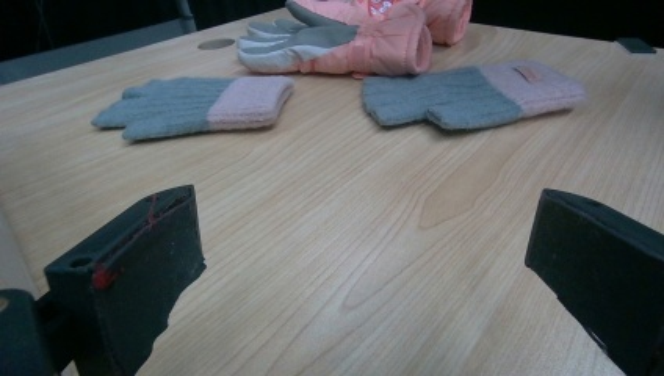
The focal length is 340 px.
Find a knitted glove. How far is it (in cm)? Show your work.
Pixel: (180, 105)
Edge pixels: (100, 114), (288, 95)
Size in pixels = √((288 − 100)² + (114 − 95)²) = 189 px
True size ≈ 15.8 cm
Distance from the camera = focal length × true size ÷ size in pixels = 340 × 15.8 ÷ 189 = 28.4 cm
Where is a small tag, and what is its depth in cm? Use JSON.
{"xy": [528, 74], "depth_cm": 27.8}
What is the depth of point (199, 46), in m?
0.451
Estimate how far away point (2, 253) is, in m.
0.165
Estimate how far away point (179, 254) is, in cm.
7.9
